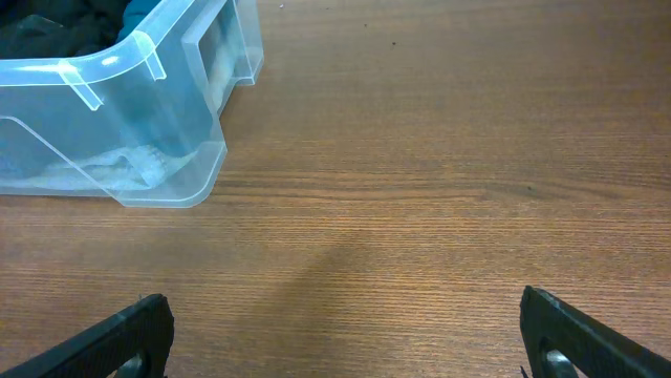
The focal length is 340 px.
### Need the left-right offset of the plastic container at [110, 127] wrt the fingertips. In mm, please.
left 136 mm

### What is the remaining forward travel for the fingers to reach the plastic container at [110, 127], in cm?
roughly 12.9 cm

